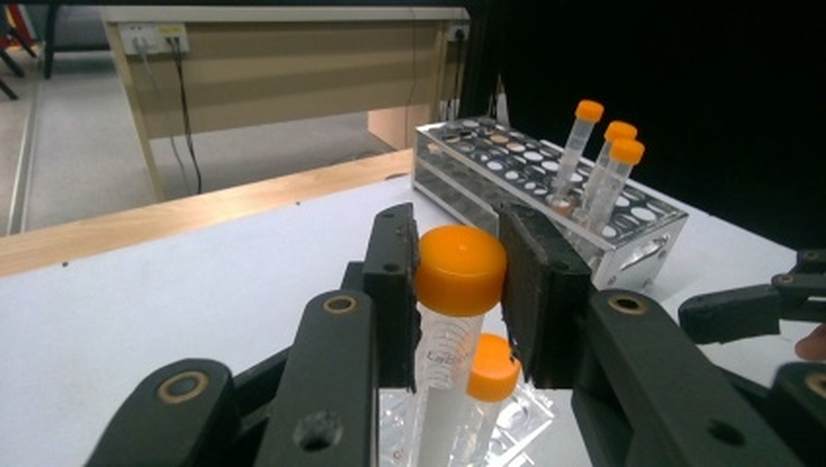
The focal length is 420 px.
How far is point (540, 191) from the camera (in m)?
0.35
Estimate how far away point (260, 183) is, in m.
0.51
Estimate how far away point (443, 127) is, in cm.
45.6
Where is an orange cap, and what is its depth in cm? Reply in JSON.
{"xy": [493, 370], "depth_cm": 13.2}
